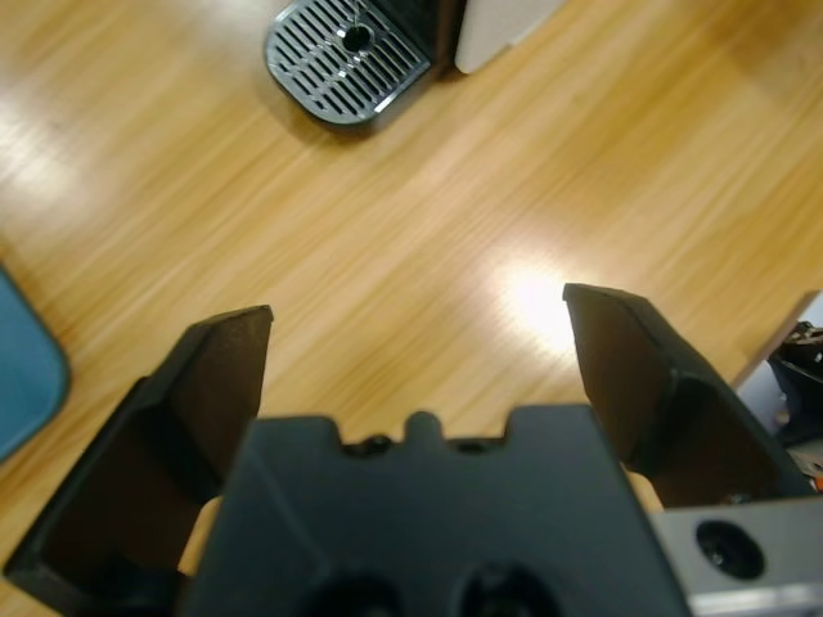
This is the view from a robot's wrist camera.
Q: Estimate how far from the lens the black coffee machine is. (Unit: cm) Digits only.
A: 22.4
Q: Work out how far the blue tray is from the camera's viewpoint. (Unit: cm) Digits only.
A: 22.5
